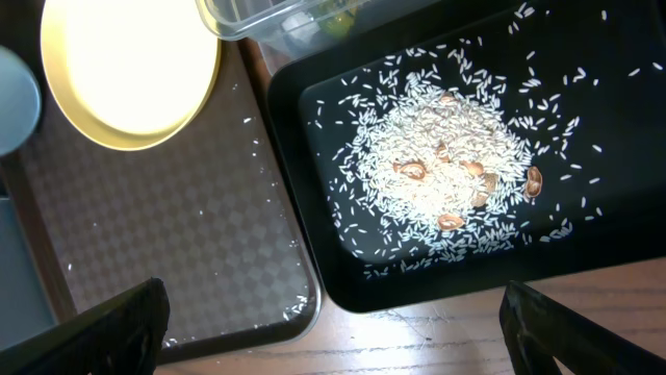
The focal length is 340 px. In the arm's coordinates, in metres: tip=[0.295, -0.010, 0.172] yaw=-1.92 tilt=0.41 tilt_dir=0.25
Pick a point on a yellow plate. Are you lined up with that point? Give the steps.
Yellow plate: at (130, 50)
Going straight down, the gripper lands at: (385, 211)
Offset right in the picture ≈ -0.234 m
Offset up in the picture ≈ 0.139 m
Picture right, in the arm's axes = (cos(yaw), sin(yaw)) = (cos(-1.92), sin(-1.92)) = (-0.342, -0.940)
Picture up, in the arm's axes = (-sin(yaw), cos(yaw)) = (0.940, -0.342)
Move = offset right × picture right + offset up × picture up = -0.234 × (-0.342, -0.940) + 0.139 × (0.940, -0.342) = (0.211, 0.172) m
Target = tip + move = (0.295, -0.010) + (0.211, 0.172) = (0.506, 0.162) m
Length of the move = √(0.211² + 0.172²) = 0.272 m
Lined up (within 0.02 m)? 0.272 ≥ 0.02, so no
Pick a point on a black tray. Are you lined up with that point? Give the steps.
Black tray: at (614, 46)
Going straight down, the gripper lands at: (385, 211)
Offset right in the picture ≈ 0.147 m
Offset up in the picture ≈ 0.116 m
Picture right, in the arm's axes = (cos(yaw), sin(yaw)) = (cos(-1.92), sin(-1.92)) = (-0.342, -0.940)
Picture up, in the arm's axes = (-sin(yaw), cos(yaw)) = (0.940, -0.342)
Move = offset right × picture right + offset up × picture up = 0.147 × (-0.342, -0.940) + 0.116 × (0.940, -0.342) = (0.059, -0.178) m
Target = tip + move = (0.295, -0.010) + (0.059, -0.178) = (0.354, -0.188) m
Length of the move = √(0.059² + (-0.178)²) = 0.188 m
Lined up (within 0.02 m)? 0.188 ≥ 0.02, so no
